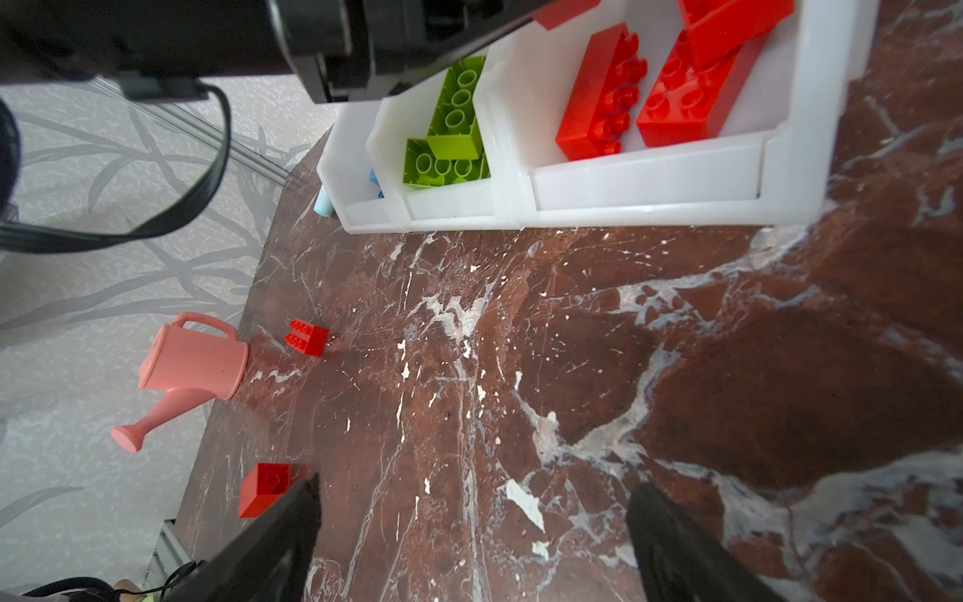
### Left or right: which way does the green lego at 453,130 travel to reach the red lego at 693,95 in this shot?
right

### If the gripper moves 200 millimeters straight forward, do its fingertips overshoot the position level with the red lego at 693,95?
yes

